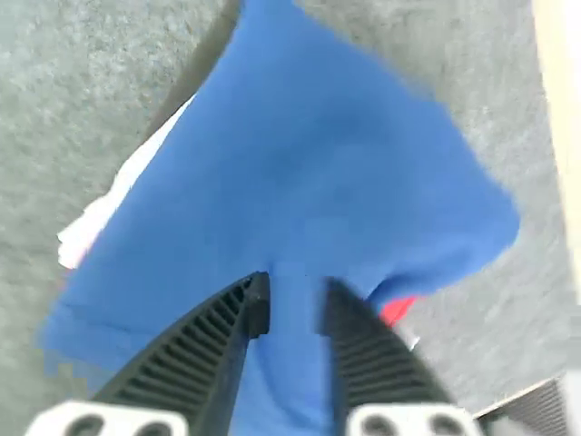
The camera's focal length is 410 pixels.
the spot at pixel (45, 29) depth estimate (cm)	21.6
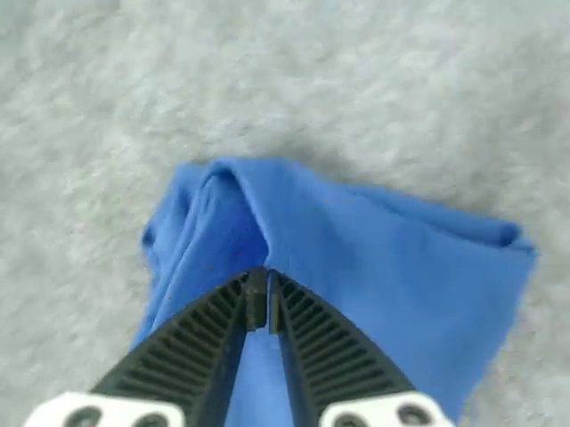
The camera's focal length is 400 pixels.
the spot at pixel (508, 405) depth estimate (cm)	22.6
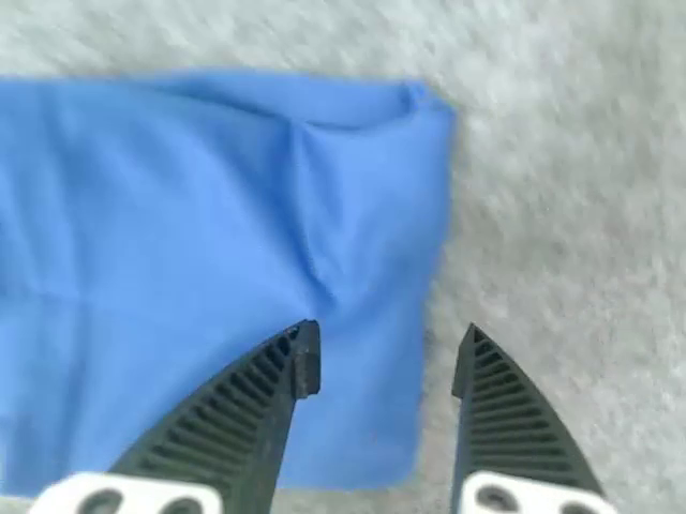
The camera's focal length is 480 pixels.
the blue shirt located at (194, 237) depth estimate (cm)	18.2
